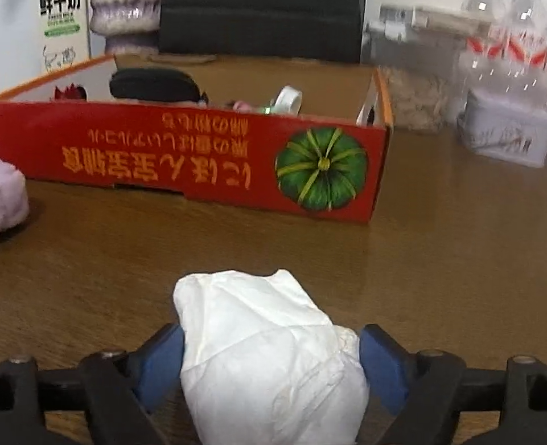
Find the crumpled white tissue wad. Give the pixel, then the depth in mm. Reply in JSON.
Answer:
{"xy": [269, 358], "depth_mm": 127}

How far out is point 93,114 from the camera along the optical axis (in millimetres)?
274

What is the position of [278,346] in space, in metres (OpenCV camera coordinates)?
(0.001, 0.039, 0.130)

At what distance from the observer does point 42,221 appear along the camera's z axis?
10.43 inches

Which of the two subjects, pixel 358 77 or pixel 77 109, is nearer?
pixel 77 109

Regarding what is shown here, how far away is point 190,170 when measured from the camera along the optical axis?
11.19 inches

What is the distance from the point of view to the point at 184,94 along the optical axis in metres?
0.32

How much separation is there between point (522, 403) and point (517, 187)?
359mm

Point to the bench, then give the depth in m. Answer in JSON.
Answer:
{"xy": [471, 278], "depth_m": 0.236}

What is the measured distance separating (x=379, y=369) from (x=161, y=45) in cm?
51.1

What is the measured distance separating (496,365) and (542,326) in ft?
0.17

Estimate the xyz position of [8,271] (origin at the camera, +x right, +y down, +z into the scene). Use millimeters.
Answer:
(-158, 28, 216)

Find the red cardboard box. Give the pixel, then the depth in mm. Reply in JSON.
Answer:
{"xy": [186, 158], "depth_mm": 280}

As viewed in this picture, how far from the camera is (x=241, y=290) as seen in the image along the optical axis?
15.8 cm

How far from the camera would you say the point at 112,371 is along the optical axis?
8.4 centimetres

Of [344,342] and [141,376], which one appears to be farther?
[344,342]

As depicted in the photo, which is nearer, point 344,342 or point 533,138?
point 344,342

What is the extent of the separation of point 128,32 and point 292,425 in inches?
21.04

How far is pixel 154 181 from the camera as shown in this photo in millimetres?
295

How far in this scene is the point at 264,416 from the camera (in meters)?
0.12
